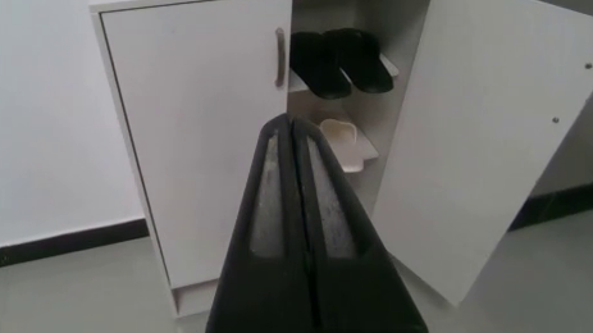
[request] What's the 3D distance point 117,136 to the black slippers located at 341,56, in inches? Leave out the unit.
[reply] 22.8
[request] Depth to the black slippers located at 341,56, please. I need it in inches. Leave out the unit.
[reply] 35.2
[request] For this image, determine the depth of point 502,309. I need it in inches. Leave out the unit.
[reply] 48.9
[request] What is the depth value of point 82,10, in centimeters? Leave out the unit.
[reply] 79.1
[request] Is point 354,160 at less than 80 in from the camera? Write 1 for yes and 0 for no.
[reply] 1
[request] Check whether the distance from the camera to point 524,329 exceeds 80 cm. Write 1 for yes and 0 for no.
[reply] 1
